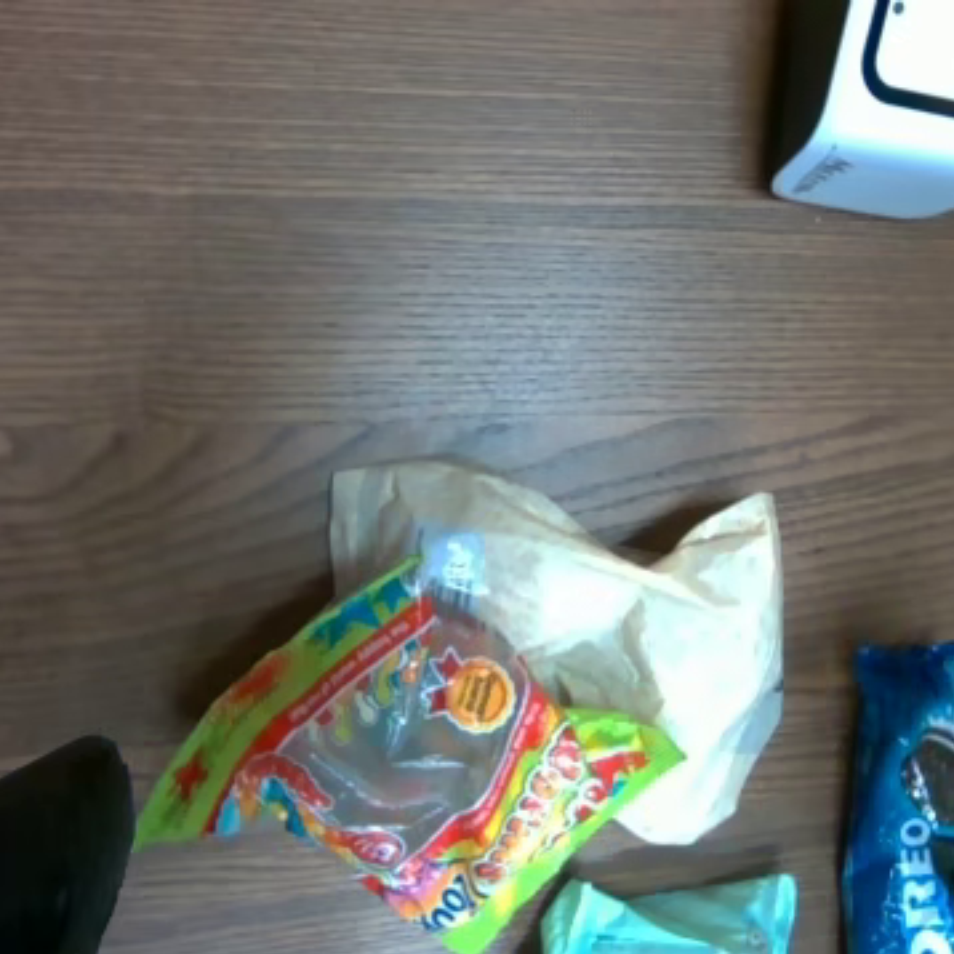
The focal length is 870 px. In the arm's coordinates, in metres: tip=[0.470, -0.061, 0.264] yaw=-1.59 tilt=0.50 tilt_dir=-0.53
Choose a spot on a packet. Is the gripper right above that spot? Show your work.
Packet: at (390, 742)
Going straight down, the gripper lands at: (412, 565)
Error right in the picture ≈ -0.007 m
Error up in the picture ≈ -0.060 m
Picture right, in the arm's axes = (cos(yaw), sin(yaw)) = (cos(-1.59), sin(-1.59)) = (-0.019, -1.000)
Picture up, in the arm's axes = (-sin(yaw), cos(yaw)) = (1.000, -0.019)
Move = error right × picture right + error up × picture up = -0.007 × (-0.019, -1.000) + (-0.060) × (1.000, -0.019) = (-0.060, 0.008) m
Target = tip + move = (0.470, -0.061) + (-0.060, 0.008) = (0.410, -0.053) m
Length of the move = √((-0.060)² + 0.008²) = 0.061 m
Lined up (within 0.02 m)? 0.061 ≥ 0.02, so no
